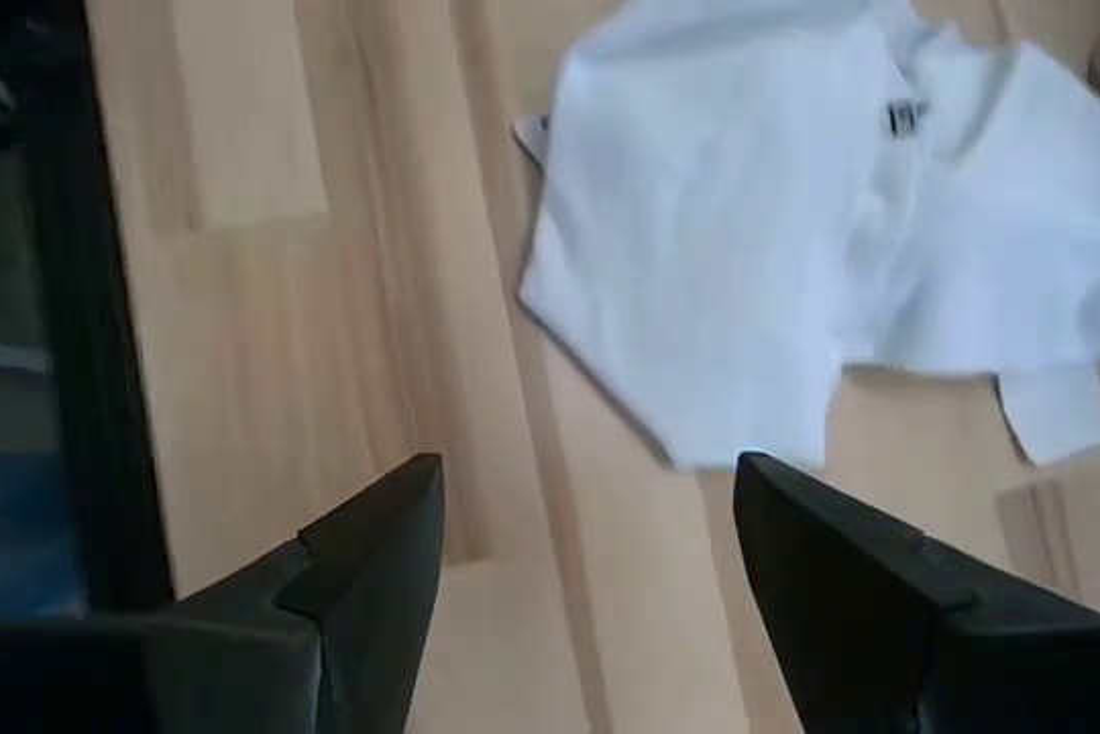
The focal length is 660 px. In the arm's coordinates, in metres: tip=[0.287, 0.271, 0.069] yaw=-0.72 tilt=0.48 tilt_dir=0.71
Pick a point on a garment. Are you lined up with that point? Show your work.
Garment: pixel (801, 266)
Spot straight below the gripper: (544, 468)
Error right in the picture ≈ 0.062 m
Error up in the picture ≈ 0.050 m
Picture right, in the arm's axes = (cos(yaw), sin(yaw)) = (cos(-0.72), sin(-0.72)) = (0.752, -0.659)
Picture up, in the arm's axes = (-sin(yaw), cos(yaw)) = (0.659, 0.752)
Move = error right · picture right + error up · picture up = 0.062 · (0.752, -0.659) + 0.050 · (0.659, 0.752) = (0.080, -0.003) m
Target = tip + move = (0.287, 0.271) + (0.080, -0.003) = (0.367, 0.268) m
Length of the move = √(0.080² + (-0.003)²) = 0.080 m
Lined up (within 0.02 m)? 0.080 ≥ 0.02, so no
